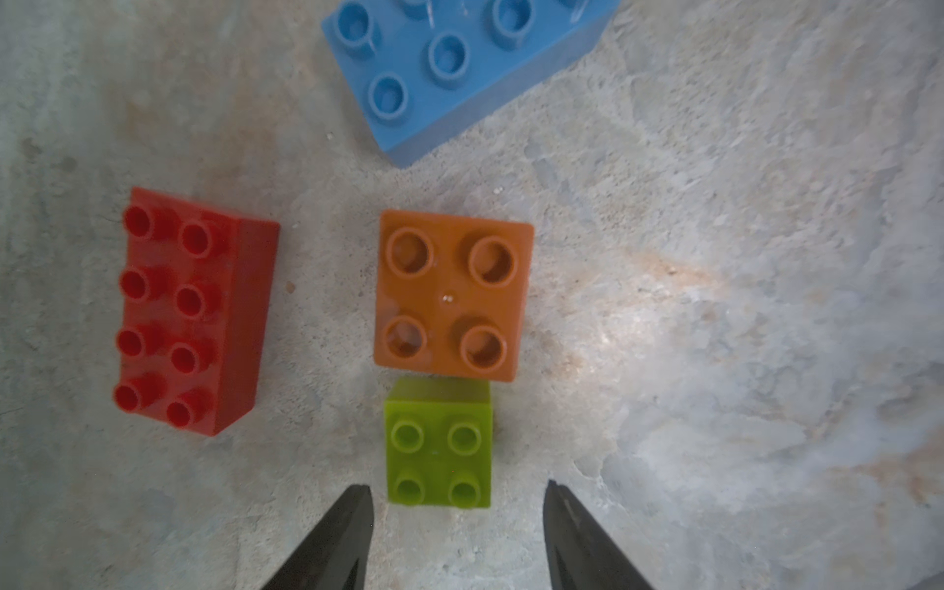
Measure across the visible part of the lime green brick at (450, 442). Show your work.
True span: about 2.9 cm
Endpoints: (385, 441), (492, 443)
Apparent span = sqrt((492 - 385)^2 + (443 - 441)^2) = 107 px
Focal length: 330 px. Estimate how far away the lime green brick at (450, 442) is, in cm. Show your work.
Depth = focal length * true span / apparent span = 330 * 2.9 / 107 = 8.9 cm
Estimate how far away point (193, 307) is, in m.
0.090
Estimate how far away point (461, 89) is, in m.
0.079
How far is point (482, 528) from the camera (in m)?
0.117
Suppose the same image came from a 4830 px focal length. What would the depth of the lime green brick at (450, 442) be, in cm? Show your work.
Depth = focal length * true span / apparent span = 4830 * 2.9 / 107 = 130.9 cm
